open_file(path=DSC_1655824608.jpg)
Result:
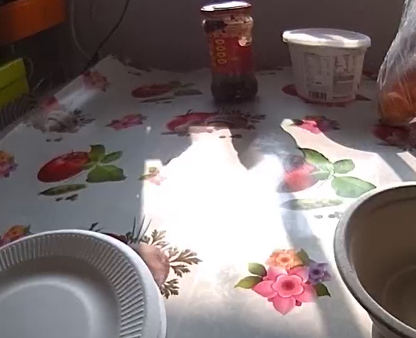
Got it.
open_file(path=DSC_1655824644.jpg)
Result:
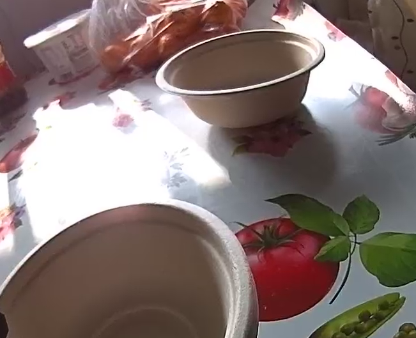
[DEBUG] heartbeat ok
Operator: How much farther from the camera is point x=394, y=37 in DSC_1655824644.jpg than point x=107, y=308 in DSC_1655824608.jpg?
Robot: 269 mm.
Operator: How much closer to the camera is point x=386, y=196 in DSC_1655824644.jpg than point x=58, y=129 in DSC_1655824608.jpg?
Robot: 327 mm.
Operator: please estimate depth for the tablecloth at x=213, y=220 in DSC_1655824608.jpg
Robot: 308 mm.
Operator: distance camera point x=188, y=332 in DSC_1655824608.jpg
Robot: 215 mm.
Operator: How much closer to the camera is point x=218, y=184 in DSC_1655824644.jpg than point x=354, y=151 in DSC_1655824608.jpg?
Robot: 115 mm.
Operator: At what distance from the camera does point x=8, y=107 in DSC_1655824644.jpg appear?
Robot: 590 mm.
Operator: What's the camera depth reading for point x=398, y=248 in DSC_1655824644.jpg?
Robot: 184 mm.
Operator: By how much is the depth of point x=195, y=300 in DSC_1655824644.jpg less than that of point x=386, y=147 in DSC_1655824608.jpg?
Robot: 221 mm.
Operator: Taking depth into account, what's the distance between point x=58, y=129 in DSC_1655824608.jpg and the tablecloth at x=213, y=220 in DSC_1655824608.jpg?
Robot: 337 mm.
